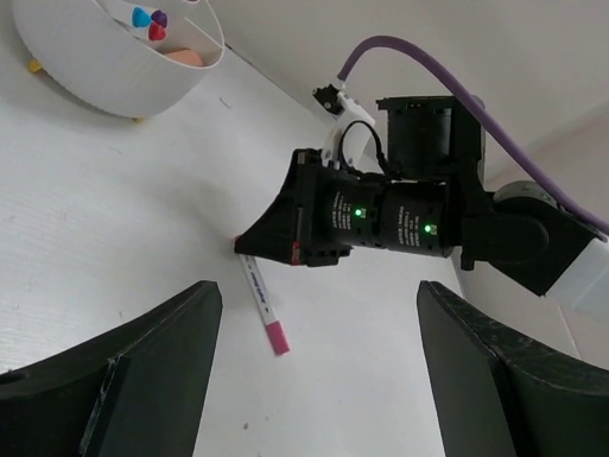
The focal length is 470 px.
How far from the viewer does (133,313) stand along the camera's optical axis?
34.3 centimetres

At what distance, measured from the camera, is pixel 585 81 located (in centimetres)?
78.2

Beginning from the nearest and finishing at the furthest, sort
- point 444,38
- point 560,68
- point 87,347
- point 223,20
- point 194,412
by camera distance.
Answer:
point 87,347
point 194,412
point 223,20
point 444,38
point 560,68

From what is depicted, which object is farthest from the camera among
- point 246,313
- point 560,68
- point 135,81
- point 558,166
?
point 558,166

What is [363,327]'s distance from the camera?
559mm

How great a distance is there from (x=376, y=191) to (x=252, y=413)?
205mm

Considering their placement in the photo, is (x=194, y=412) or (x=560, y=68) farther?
(x=560, y=68)

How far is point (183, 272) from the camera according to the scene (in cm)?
39.5

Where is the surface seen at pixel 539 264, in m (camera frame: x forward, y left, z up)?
(0.302, -0.158, -0.024)

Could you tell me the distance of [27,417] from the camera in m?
0.058

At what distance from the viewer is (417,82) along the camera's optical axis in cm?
75.7

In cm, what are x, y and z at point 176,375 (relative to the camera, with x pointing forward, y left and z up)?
(11.0, 3.0, -3.4)

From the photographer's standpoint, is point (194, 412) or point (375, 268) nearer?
point (194, 412)

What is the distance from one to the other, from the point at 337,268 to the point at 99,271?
0.303 meters

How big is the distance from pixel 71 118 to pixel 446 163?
11.68 inches

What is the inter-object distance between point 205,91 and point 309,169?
8.88 inches

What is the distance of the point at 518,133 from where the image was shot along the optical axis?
880mm

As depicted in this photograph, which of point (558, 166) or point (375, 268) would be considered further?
point (558, 166)

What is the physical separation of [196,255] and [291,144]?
0.276m

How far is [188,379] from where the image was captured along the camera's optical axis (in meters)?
0.117

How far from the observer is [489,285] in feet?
3.070

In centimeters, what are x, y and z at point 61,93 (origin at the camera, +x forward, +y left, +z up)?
(39.0, 19.7, 10.9)

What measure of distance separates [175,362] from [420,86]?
74.0 centimetres
